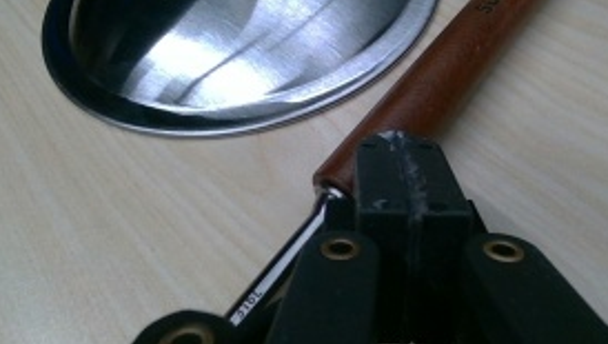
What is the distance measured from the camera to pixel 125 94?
0.158m

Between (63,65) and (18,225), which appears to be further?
(63,65)

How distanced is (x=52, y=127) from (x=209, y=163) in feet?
0.186

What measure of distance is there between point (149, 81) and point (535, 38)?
4.93 inches

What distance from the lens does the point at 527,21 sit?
0.140m

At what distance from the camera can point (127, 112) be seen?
153 mm

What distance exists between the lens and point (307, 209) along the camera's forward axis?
0.417 ft

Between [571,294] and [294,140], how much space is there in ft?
0.300

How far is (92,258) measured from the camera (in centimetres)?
13.0

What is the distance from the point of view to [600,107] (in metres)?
0.128

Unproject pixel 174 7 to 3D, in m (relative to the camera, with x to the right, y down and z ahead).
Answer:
(-0.047, -0.060, 0.176)

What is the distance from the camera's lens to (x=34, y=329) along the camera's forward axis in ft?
0.402

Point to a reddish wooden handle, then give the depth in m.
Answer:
(464, 45), 0.129 m

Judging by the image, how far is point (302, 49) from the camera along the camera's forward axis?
0.156 metres

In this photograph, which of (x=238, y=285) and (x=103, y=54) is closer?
(x=238, y=285)

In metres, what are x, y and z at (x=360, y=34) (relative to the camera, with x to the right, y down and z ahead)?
(0.019, -0.046, 0.156)

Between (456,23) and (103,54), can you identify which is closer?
(456,23)

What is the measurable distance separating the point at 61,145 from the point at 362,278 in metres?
0.122
